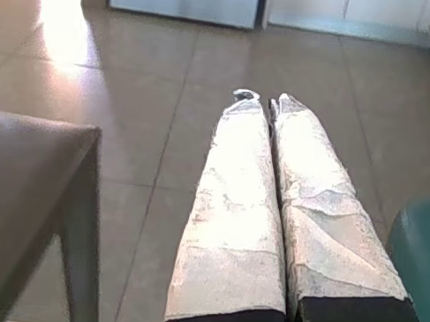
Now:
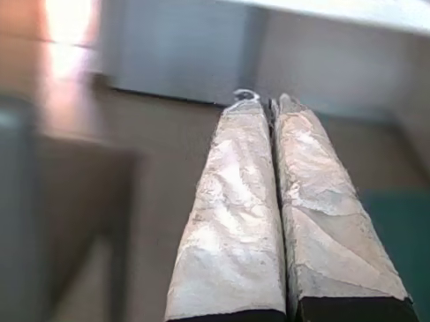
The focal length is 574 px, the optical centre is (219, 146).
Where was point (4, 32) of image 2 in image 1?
out of view
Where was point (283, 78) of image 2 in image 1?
out of view
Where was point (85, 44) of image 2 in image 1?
out of view
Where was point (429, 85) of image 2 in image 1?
out of view
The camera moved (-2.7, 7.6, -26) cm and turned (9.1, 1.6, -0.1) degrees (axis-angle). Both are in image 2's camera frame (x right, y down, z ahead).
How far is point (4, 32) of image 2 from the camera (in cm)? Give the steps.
Same point in image 1: out of view, so can't triangulate
Estimated depth ~ 328.2 cm
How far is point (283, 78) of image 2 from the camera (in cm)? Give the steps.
Same point in image 1: out of view, so can't triangulate
Estimated depth ~ 272.9 cm
